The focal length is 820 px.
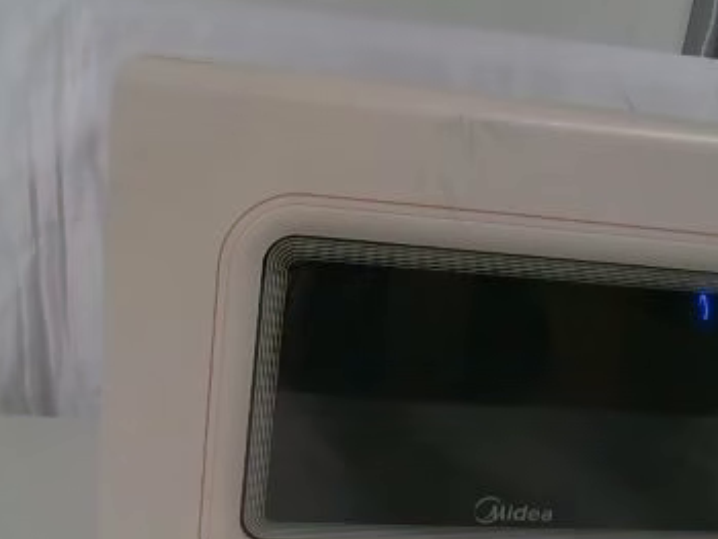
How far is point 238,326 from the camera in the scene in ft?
0.96

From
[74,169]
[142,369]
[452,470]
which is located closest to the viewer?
[142,369]

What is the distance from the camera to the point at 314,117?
0.898 ft

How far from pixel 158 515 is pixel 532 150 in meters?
0.19

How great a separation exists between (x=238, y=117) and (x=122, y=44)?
0.37 meters

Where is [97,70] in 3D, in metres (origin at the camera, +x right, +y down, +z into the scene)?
(-0.191, -0.145, 0.600)

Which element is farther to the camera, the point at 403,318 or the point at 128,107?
the point at 403,318

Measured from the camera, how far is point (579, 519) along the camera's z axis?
13.59 inches

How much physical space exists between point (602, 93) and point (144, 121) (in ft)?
1.57

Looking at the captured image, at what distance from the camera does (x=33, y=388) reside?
2.122 feet

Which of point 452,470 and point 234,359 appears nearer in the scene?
point 234,359

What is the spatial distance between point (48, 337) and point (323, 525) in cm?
39.4

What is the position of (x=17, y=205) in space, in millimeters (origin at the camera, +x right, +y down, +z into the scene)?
(-258, -48, 613)

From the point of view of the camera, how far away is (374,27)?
0.62 m

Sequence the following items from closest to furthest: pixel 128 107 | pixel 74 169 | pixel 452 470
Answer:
pixel 128 107, pixel 452 470, pixel 74 169

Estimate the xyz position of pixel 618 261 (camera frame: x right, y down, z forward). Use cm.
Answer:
(9.8, -0.3, 30.8)

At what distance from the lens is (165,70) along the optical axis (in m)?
0.27

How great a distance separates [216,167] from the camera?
0.27 meters

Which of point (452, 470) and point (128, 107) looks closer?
point (128, 107)

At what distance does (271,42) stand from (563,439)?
397 mm

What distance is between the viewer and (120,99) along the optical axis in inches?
10.38

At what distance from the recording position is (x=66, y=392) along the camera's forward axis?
651 millimetres

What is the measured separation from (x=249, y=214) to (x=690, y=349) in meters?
0.19
